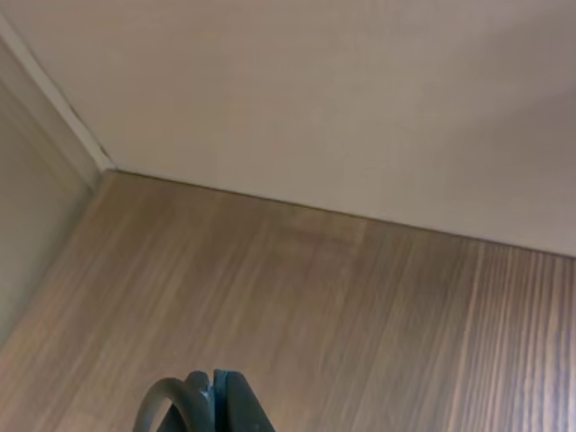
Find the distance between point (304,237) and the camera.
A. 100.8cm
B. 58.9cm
B
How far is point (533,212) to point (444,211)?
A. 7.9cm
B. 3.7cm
A
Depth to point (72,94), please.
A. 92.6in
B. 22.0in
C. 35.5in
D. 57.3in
B
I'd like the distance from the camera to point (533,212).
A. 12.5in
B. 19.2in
B
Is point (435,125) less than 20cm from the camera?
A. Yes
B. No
B
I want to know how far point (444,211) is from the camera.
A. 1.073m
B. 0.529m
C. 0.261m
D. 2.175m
B
